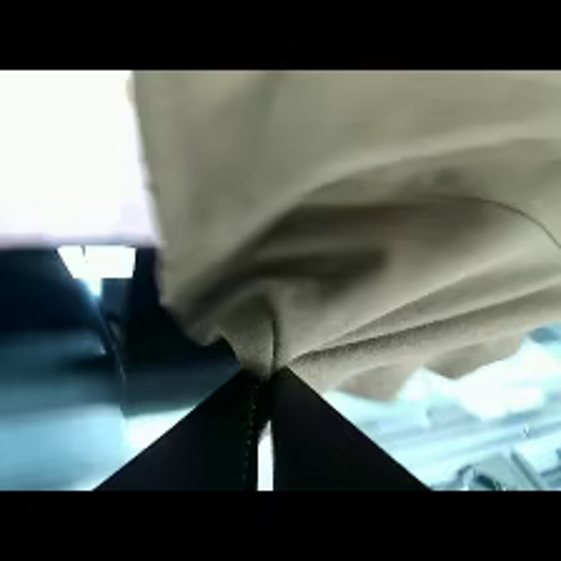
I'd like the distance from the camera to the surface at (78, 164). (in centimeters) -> 15.2cm
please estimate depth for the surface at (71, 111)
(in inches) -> 5.6in
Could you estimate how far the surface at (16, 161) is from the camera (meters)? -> 0.146m
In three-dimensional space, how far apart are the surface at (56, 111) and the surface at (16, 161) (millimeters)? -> 17mm
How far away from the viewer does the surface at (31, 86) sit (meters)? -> 0.135m
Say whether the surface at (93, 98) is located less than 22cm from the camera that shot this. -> yes
